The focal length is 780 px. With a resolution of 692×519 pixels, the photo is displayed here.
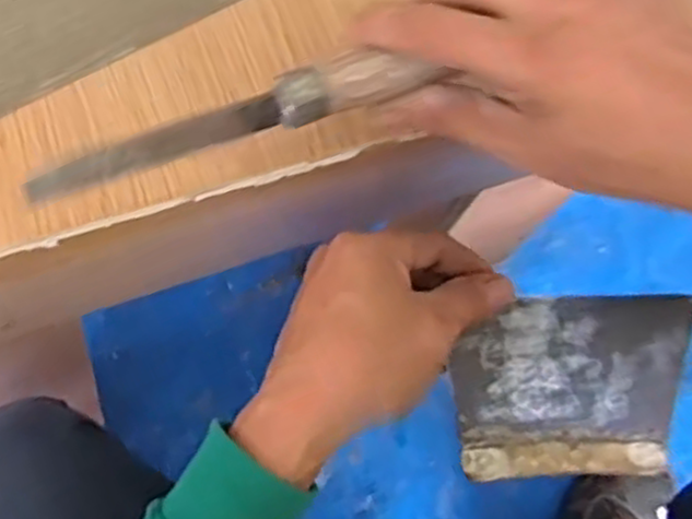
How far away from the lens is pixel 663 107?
1.080 feet

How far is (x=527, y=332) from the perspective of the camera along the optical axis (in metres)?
0.46

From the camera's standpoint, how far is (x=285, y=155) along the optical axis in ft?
1.27

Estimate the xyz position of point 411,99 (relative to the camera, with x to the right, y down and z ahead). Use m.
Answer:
(0.027, -0.072, 0.355)

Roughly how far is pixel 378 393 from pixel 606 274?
837 millimetres

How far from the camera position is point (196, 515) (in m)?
0.36

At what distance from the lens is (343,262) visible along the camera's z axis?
15.28 inches

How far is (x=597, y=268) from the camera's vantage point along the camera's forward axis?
114.4 centimetres

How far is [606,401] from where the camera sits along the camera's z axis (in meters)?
0.48

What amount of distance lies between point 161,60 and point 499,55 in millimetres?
175

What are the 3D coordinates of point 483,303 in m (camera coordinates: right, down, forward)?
(0.067, 0.021, 0.431)

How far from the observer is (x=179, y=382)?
944 millimetres

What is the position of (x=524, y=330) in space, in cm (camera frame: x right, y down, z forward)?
(9.1, 3.6, 46.0)

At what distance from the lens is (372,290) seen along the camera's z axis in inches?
15.04
